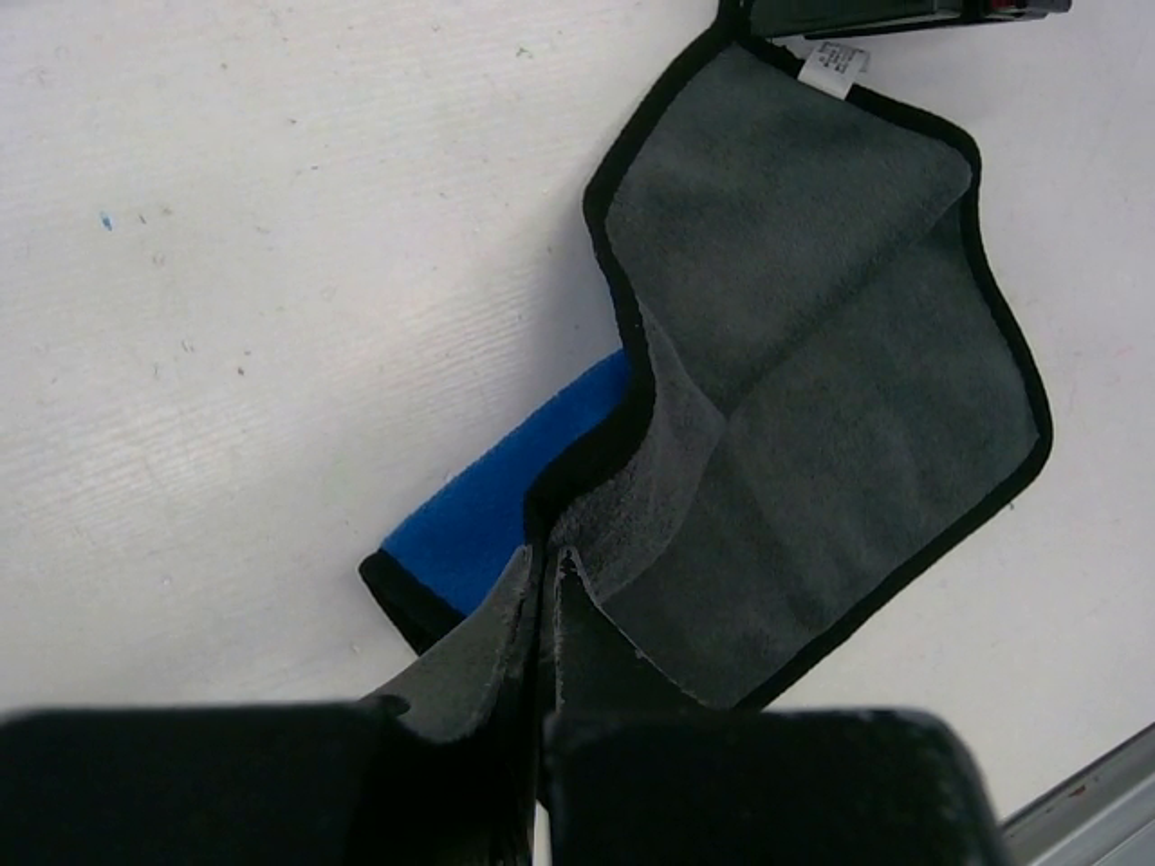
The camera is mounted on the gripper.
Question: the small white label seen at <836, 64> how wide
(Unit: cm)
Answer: about 2.2 centimeters

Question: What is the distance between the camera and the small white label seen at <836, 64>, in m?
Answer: about 0.296 meters

